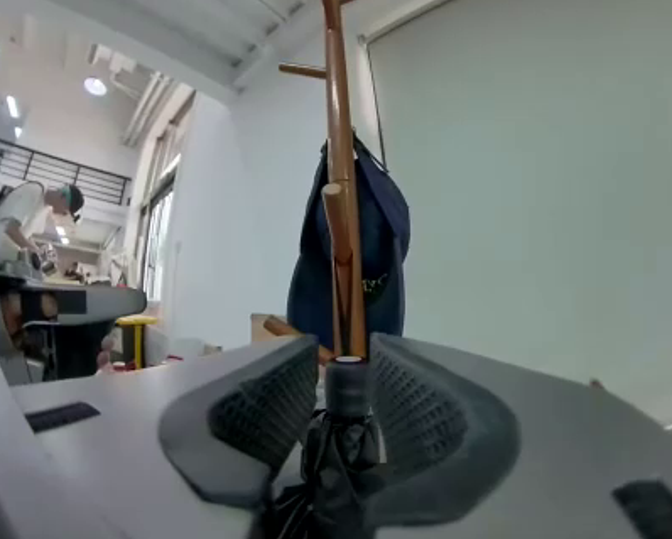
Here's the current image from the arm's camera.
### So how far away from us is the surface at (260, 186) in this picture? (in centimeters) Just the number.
155.7

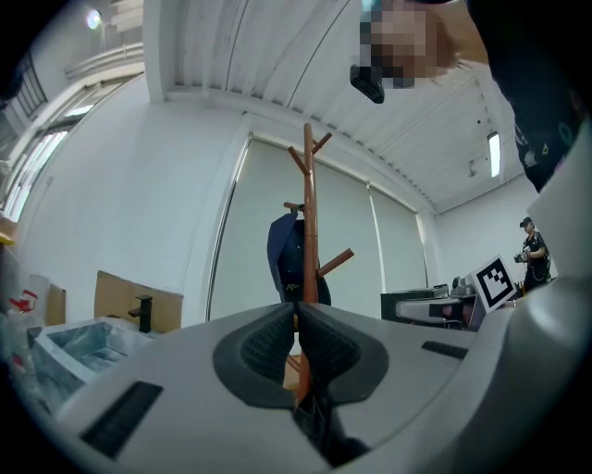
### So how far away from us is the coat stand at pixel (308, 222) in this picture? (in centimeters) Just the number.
34.5

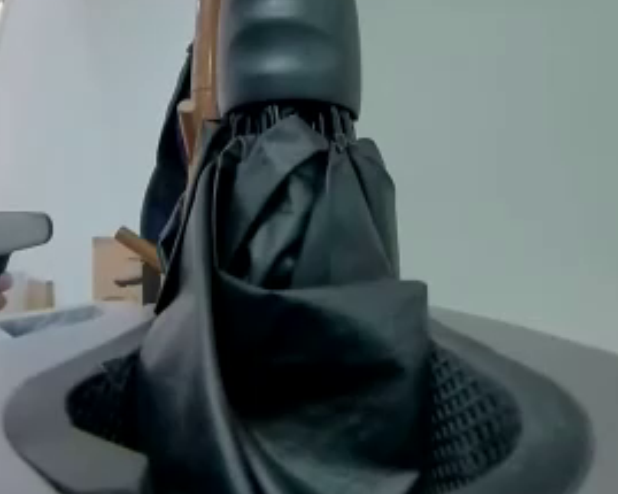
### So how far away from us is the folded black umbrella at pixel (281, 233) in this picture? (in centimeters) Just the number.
8.6

